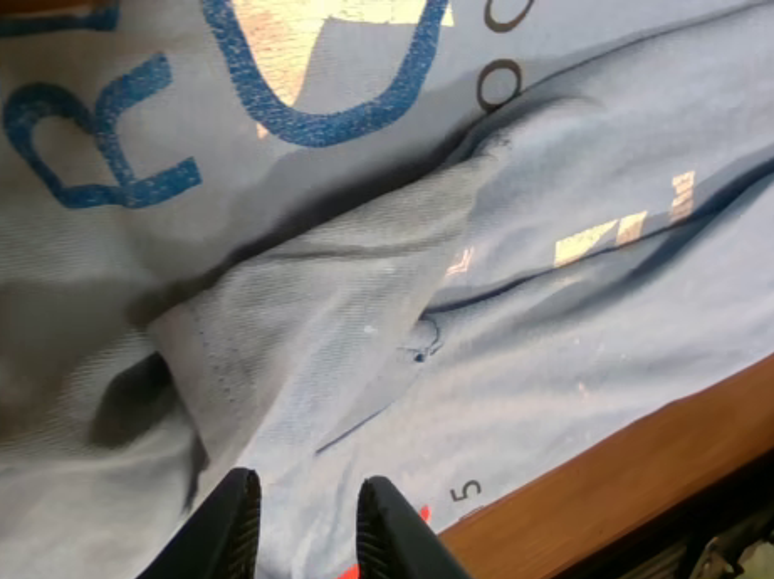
Q: What is the projected distance from the fingertips to the grey garment at pixel (x=413, y=359) along the approach direction? Tell me briefly.
A: It's 79 mm.
Q: so is the grey garment at pixel (x=413, y=359) left of the tool tip or what
Return a boolean.
A: False
